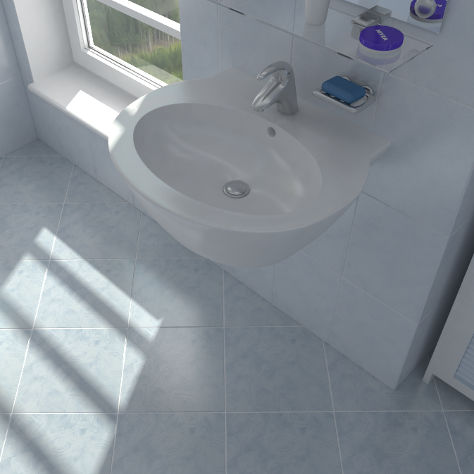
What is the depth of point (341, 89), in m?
1.38
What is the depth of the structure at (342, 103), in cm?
141.4
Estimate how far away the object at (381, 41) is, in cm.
121.5
